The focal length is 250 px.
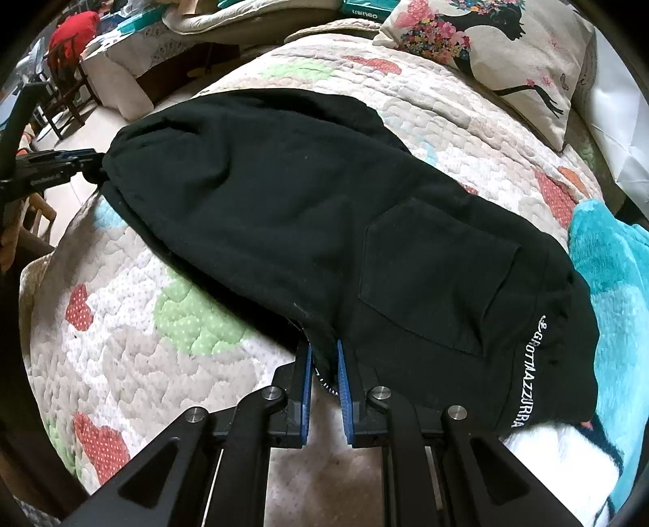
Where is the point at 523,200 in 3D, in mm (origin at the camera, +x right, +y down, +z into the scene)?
(220, -85, 195)

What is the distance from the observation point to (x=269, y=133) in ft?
0.598

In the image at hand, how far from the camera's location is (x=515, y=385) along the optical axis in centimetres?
12.4

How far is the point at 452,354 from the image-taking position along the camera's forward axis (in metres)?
0.136

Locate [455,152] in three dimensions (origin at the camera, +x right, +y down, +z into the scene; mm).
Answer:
(143, -134, 212)

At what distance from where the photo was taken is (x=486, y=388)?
127 mm

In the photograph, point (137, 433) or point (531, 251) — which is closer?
point (137, 433)

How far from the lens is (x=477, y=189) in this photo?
0.198 meters

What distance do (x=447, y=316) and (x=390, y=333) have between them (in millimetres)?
41

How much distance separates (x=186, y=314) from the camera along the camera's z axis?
0.145m

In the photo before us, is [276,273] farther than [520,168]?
No

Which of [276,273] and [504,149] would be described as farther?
[504,149]

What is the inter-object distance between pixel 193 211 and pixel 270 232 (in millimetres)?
64

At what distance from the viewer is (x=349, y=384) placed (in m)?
0.082

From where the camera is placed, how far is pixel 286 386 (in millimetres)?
81

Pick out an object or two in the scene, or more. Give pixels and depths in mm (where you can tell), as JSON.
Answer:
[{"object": "black pants", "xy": [308, 211], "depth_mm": 158}, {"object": "teal blanket", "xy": [609, 284]}, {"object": "heart-patterned quilt", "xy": [134, 365], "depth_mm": 129}, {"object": "floral pillow", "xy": [499, 53]}]

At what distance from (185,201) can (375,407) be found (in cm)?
17.9

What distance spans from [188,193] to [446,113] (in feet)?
0.968
